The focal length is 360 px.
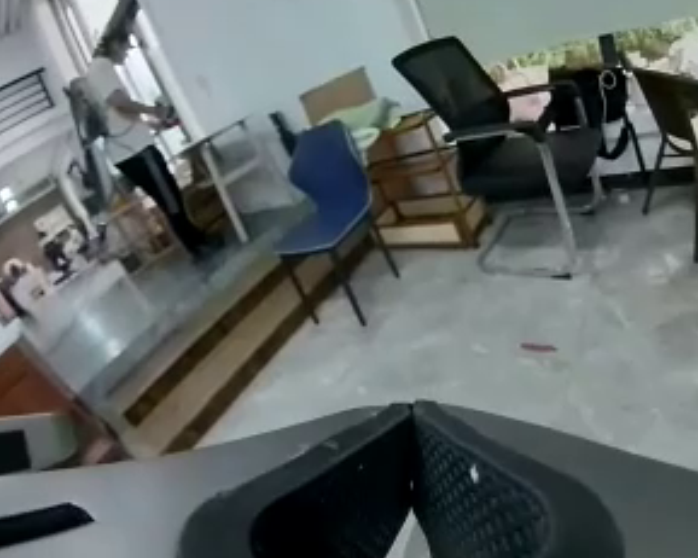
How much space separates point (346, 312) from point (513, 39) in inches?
63.46

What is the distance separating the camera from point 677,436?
0.627m

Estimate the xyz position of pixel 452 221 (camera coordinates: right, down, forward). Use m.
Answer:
(0.493, -0.273, 1.671)

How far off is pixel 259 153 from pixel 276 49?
716mm

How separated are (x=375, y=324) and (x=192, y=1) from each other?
2769mm

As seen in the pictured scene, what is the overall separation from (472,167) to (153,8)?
3231mm

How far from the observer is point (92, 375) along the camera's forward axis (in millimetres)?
1858

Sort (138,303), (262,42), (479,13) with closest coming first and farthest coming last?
(479,13) < (262,42) < (138,303)

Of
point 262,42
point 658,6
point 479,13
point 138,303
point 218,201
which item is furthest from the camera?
point 218,201

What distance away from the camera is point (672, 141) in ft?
3.013

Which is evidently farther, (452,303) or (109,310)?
(109,310)

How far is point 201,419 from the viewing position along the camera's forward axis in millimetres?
1498

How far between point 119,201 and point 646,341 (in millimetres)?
3822

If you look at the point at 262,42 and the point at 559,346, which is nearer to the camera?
the point at 559,346

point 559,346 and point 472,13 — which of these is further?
point 472,13

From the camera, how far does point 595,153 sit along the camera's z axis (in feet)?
3.421

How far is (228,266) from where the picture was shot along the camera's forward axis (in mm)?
2266

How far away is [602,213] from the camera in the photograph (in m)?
1.388

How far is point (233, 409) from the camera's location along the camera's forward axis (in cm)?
155.5

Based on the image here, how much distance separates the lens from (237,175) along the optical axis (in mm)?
2367

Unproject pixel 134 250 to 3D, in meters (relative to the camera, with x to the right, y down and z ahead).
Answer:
(-2.032, -0.233, 3.286)

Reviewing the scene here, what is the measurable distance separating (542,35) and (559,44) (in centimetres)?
9.7

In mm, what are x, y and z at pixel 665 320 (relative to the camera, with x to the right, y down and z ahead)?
(939, 152, 857)
